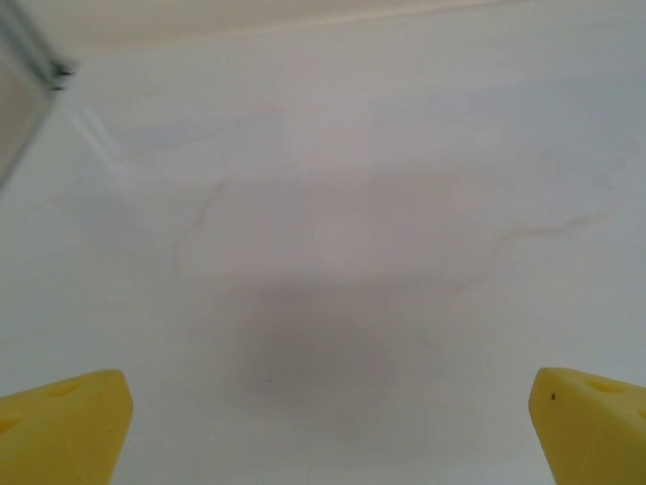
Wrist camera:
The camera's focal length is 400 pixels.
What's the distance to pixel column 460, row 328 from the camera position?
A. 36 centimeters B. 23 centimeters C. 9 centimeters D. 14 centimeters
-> B
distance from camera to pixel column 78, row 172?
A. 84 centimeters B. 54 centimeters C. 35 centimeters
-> C
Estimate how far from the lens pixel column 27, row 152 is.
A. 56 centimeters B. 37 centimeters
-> B
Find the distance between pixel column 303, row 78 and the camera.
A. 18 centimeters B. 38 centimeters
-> B
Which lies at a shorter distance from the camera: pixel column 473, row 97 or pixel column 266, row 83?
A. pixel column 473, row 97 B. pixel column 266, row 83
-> A
